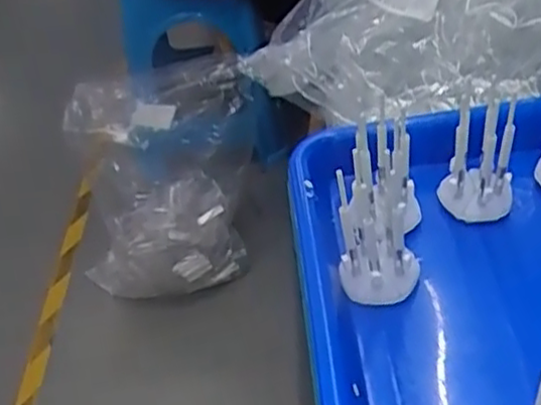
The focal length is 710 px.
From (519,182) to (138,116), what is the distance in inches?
42.05

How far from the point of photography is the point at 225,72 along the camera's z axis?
1241 mm

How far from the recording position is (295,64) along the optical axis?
46.3 cm

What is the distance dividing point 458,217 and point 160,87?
1.004 meters

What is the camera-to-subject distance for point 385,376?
0.319 m

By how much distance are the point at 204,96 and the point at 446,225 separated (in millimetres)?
921

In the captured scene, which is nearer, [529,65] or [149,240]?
[529,65]

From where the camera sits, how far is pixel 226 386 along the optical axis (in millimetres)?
1169

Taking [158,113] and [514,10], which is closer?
[514,10]

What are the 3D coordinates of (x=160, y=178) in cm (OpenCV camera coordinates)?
(-20.3, -4.4, 131.7)

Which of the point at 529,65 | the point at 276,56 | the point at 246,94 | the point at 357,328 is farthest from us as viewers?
the point at 246,94

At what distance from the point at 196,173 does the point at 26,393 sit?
51.1 centimetres

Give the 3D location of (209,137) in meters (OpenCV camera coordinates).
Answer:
(-0.109, -0.115, 1.262)

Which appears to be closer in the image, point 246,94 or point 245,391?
point 245,391

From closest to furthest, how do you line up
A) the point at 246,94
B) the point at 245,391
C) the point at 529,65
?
1. the point at 529,65
2. the point at 245,391
3. the point at 246,94

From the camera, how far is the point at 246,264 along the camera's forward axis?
1.457 meters

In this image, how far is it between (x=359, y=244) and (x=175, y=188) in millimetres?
1075

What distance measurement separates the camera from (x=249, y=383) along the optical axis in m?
1.177

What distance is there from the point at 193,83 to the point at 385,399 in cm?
108.8

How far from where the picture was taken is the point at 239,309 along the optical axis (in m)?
1.413

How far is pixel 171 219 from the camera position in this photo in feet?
4.368

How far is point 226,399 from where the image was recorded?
1173 millimetres

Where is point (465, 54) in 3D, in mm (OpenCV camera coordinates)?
(122, -92, 437)
